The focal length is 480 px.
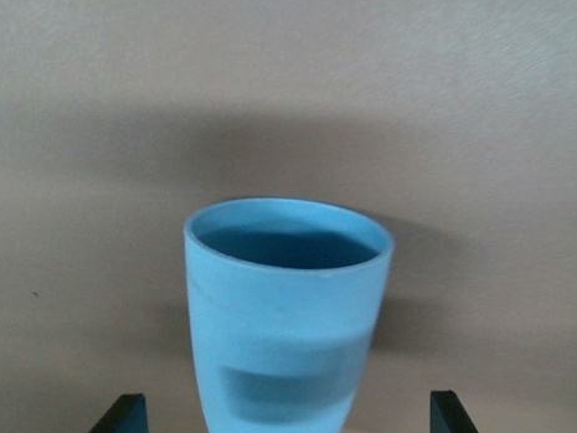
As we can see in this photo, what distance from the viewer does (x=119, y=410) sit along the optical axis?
0.142 meters

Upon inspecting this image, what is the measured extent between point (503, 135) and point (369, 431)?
15.8 cm

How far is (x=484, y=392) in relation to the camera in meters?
0.224

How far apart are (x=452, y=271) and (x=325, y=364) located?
0.254ft

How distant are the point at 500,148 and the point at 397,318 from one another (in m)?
0.089

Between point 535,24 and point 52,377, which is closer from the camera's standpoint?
point 535,24

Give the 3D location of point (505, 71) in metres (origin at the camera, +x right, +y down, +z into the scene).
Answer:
(0.088, -0.059, 0.189)

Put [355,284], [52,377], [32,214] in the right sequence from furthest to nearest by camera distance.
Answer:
[52,377], [32,214], [355,284]

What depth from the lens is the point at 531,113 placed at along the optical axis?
191 millimetres

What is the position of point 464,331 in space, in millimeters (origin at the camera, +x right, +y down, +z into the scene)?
(83, 54, 218)

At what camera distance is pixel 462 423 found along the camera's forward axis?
12.3 centimetres

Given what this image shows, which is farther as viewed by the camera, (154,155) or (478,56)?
(154,155)

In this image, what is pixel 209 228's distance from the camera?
210 millimetres

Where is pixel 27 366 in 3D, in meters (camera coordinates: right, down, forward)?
(-0.141, 0.081, 0.265)

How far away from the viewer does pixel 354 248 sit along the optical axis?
0.212m

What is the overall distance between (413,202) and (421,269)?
32 millimetres

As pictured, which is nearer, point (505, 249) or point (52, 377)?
point (505, 249)

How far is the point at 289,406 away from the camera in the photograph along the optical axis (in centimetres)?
17.9

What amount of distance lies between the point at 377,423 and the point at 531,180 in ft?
0.459

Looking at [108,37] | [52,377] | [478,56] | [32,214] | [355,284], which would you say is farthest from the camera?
[52,377]

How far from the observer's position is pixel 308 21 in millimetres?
198

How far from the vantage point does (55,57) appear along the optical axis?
8.68 inches

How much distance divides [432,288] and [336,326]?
6.7 cm
